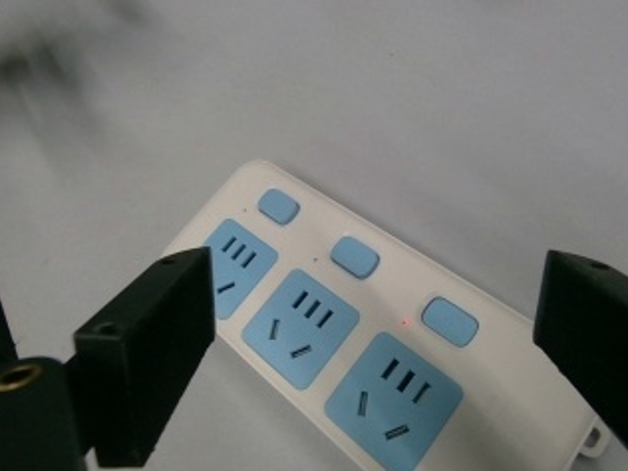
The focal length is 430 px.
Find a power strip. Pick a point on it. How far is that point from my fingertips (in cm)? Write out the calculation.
Where the fingertips would meet: pixel (365, 271), depth ≈ 11.2 cm
Power strip: pixel (394, 352), depth ≈ 14.4 cm
Forward = object depth − fingertip depth = 14.4 − 11.2 = 3.2 cm
Right of the fingertips ≈ 1.2 cm
Down from the fingertips ≈ 3.0 cm
Distance = √(forward² + right² + down²) = √(3.2² + 1.2² + 3.0²) = 4.5 cm
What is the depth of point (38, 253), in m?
0.250
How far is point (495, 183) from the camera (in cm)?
19.3
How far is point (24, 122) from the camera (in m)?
0.311
